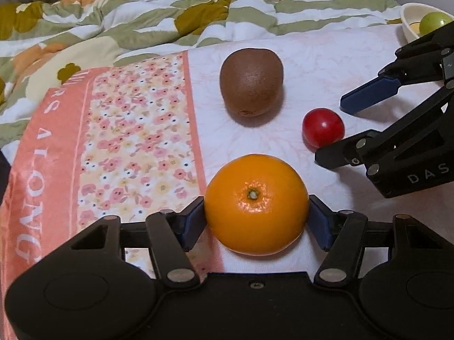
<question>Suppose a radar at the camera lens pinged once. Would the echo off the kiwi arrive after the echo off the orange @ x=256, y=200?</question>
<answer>yes</answer>
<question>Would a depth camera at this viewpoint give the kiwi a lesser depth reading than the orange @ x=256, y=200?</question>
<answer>no</answer>
